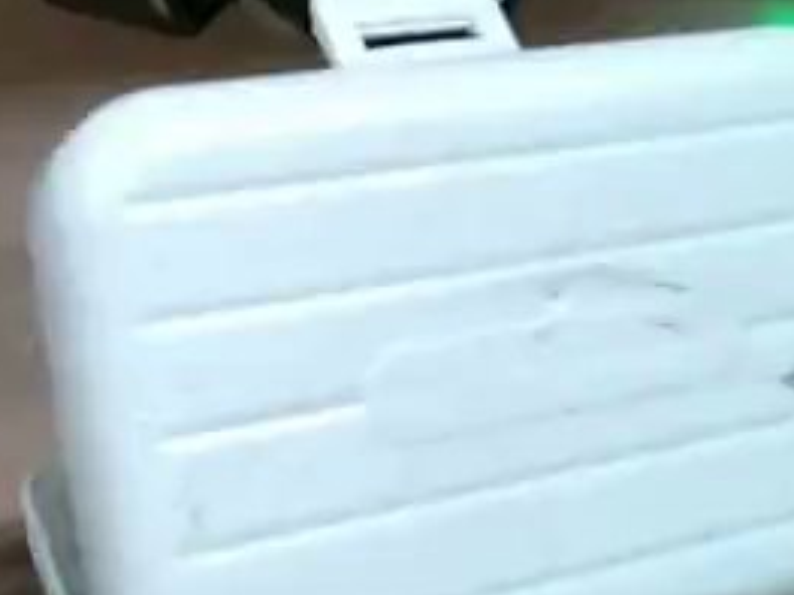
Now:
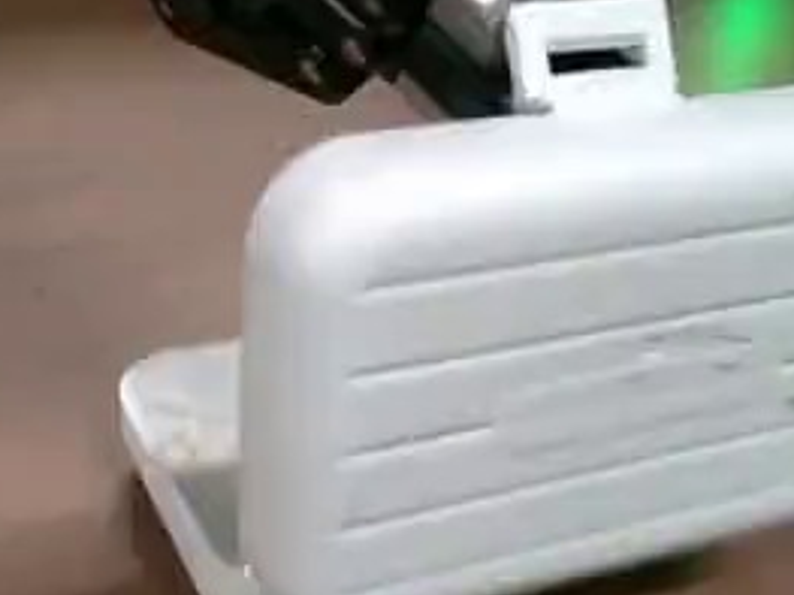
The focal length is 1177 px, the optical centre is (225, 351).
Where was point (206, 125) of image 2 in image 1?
hidden
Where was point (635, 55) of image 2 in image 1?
moved
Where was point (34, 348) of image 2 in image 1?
out of view
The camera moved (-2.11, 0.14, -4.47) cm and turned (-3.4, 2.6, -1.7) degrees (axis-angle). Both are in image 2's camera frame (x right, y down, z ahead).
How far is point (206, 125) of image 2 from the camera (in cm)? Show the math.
Match in image 1: hidden, so can't triangulate
Estimated depth ≈ 41.3 cm
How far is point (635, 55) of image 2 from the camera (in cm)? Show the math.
Match in image 1: it moved, so can't triangulate
Estimated depth ≈ 16.4 cm
